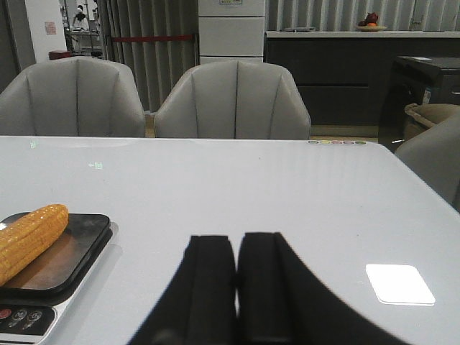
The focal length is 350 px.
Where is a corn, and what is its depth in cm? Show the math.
Position in the image: (32, 233)
Endpoints: (13, 222), (39, 254)
Apparent size = √((39 − 13)² + (254 − 222)²) = 41 px
True size ≈ 4.2 cm
Distance from the camera = focal length × true size / apparent size = 350 × 4.2 / 41 = 35.9 cm
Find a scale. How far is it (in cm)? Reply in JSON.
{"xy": [36, 298], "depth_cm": 33.8}
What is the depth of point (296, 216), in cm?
54.1
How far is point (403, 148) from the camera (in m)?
0.783
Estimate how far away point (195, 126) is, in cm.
117.4
